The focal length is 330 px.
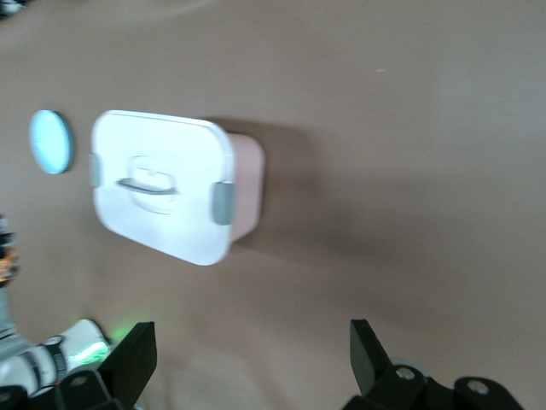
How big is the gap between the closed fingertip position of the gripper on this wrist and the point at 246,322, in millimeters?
599

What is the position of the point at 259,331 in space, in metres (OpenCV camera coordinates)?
(-0.033, 0.271, 0.714)

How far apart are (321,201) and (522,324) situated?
0.345m

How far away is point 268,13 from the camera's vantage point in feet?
1.885

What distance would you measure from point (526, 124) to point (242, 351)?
676mm

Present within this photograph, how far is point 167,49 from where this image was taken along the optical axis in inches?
27.61

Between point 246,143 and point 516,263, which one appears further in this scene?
point 246,143

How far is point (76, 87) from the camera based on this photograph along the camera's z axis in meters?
0.887

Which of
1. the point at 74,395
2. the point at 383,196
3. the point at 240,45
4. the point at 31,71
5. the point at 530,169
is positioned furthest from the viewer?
the point at 31,71

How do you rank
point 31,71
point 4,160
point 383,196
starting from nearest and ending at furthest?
point 383,196 < point 31,71 < point 4,160

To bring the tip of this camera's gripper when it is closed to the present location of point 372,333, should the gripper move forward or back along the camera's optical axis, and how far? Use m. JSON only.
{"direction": "back", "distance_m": 0.031}

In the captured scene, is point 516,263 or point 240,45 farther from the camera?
point 240,45

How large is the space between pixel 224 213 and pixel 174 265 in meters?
0.379

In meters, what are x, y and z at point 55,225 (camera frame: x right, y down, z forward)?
(-0.727, 0.064, 1.080)

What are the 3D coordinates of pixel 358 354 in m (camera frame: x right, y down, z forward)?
(0.035, 0.061, 0.137)

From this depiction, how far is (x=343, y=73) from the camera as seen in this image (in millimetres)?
529

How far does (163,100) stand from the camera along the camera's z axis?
0.733 m

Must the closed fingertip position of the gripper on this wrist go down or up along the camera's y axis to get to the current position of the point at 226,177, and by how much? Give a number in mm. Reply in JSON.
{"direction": "up", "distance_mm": 103}

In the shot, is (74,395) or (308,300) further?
(308,300)

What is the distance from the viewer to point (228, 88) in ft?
2.108

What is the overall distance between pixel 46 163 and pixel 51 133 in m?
0.098

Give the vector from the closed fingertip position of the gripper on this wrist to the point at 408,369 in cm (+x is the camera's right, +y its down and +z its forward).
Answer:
(5.4, -0.7, -5.9)

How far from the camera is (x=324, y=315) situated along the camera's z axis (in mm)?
625

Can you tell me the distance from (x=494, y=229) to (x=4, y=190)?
1.528 metres

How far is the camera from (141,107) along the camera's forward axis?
0.772 meters

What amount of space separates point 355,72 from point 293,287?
1.324ft

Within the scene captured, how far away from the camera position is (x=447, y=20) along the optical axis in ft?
1.467
